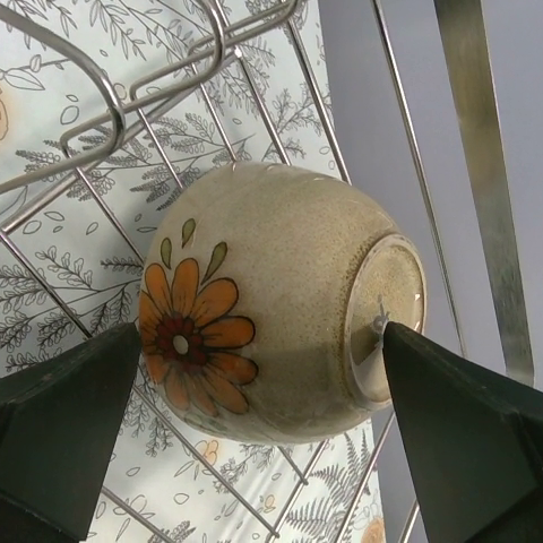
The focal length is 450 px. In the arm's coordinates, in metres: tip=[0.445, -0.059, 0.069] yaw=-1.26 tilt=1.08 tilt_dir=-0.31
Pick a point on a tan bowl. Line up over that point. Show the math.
Tan bowl: pixel (273, 306)
Where the gripper would land: (257, 333)
Gap right in the picture ≈ -0.018 m, after correcting for the viewing angle (in raw pixels, the point is right of the landing spot)
Gap up in the picture ≈ 0.014 m
Picture right, in the arm's axes = (cos(yaw), sin(yaw)) = (cos(-1.26), sin(-1.26)) = (0.306, -0.952)
Picture up, in the arm's axes = (-sin(yaw), cos(yaw)) = (0.952, 0.306)
Move = gap right * picture right + gap up * picture up = -0.018 * (0.306, -0.952) + 0.014 * (0.952, 0.306) = (0.008, 0.021) m
Goal = tip + move = (0.445, -0.059) + (0.008, 0.021) = (0.453, -0.038) m
Length of the move = sqrt(0.008^2 + 0.021^2) = 0.022 m
Lined up before moving (within 0.02 m)? 0.022 >= 0.02, so no
